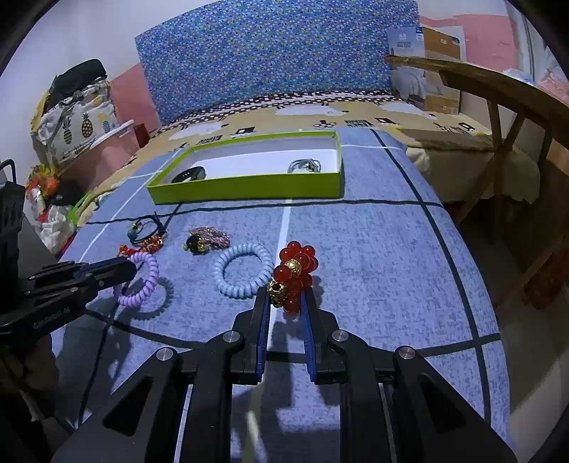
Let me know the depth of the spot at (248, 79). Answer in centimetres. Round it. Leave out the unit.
113
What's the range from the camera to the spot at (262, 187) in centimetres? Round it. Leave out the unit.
25
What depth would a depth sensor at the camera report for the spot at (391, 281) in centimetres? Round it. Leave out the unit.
15
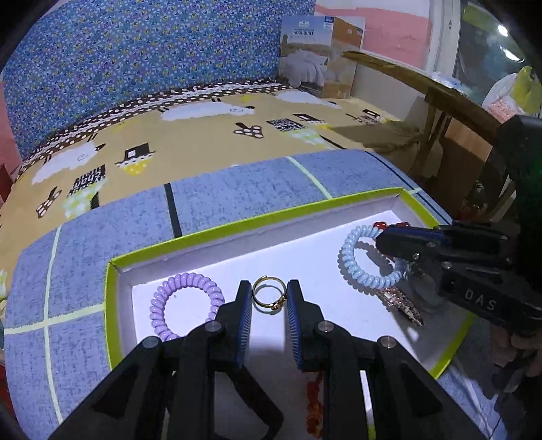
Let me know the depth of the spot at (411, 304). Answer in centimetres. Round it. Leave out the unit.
13
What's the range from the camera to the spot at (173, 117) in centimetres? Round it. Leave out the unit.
59
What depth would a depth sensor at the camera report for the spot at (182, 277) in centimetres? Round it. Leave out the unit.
13
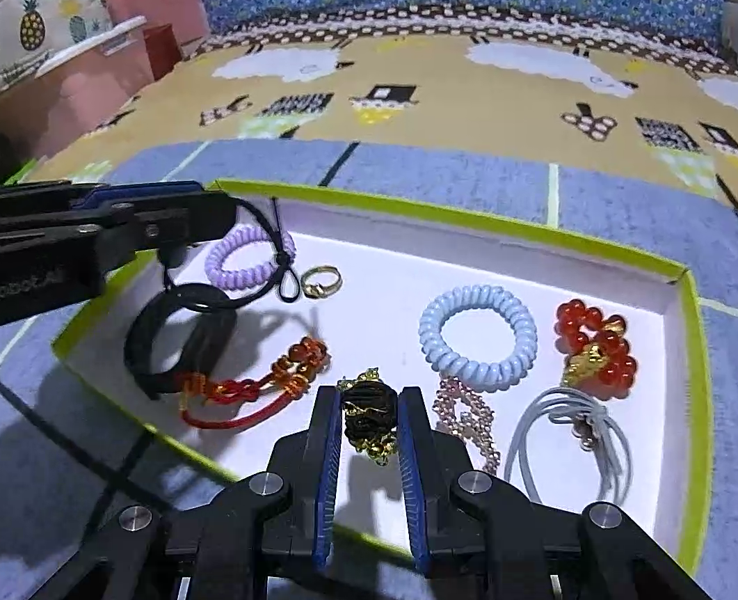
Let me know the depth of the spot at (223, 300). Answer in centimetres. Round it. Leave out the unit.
20
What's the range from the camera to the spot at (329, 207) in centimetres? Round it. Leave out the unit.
24
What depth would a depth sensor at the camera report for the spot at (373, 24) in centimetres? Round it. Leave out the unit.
96
